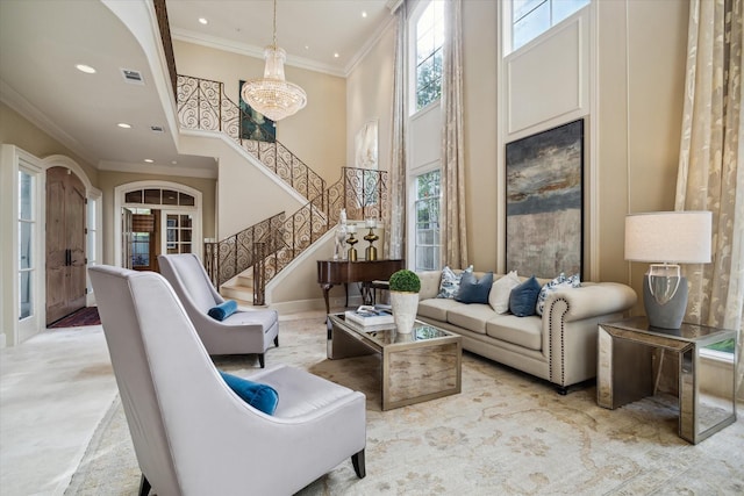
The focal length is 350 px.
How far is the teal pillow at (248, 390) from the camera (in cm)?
132.2
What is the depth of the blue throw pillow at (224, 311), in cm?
343.8
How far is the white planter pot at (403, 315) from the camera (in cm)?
268.4
